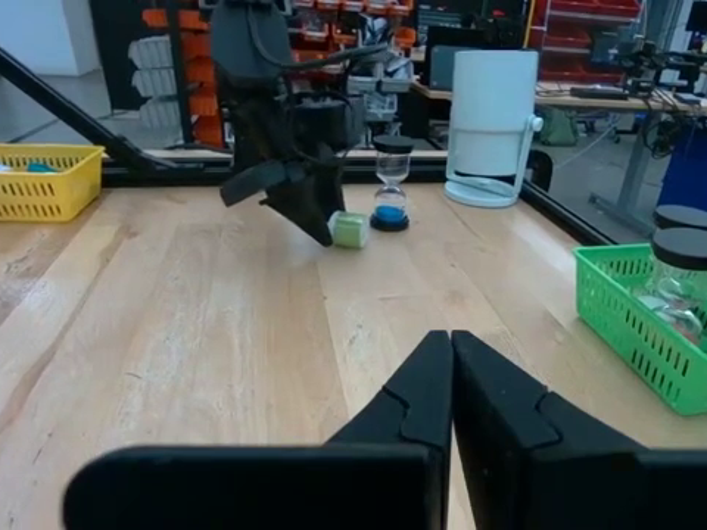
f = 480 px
(1) What's nearer the camera in this picture, the spot at pixel (305, 376) or the spot at pixel (286, 56)?
Solution: spot at pixel (305, 376)
(2) Between the spot at pixel (143, 84) and the spot at pixel (665, 485), which is at greater depth?
Solution: spot at pixel (143, 84)
(3) How far away from the viewer does the spot at pixel (383, 89) sit, in centimeters? Leave out the unit.
Solution: 205.0
(4) Find the depth of the spot at pixel (611, 111). I need it in centimeters. Leave out the unit.
Solution: 222.6
(5) how far away is the spot at pixel (318, 410) from the camera in this shot
I need it in centimeters. Leave out the unit.
Solution: 29.7
(6) How far is the spot at pixel (383, 89) to the spot at pixel (286, 56), in centimeters? Leave out the unit.
Solution: 177.2
(7) How far is it from the spot at pixel (611, 111) over to the spot at pixel (665, 485), in centimeters? Leave out the unit.
Solution: 263.9
